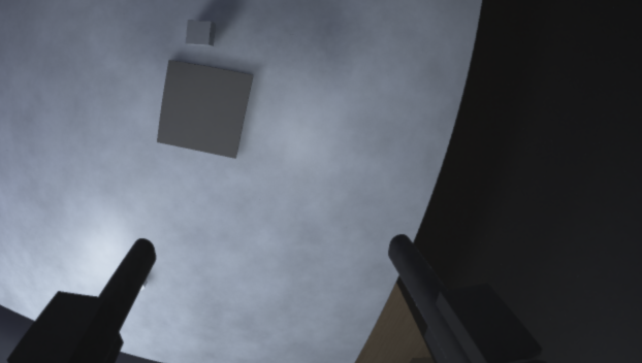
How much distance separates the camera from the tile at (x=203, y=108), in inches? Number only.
11.9
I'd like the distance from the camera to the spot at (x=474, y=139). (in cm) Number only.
65.3
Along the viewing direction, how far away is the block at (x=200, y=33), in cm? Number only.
26.0
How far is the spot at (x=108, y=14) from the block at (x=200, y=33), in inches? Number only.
4.7
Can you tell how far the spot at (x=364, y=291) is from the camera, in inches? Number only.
16.6
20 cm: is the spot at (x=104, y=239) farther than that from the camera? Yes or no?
Yes
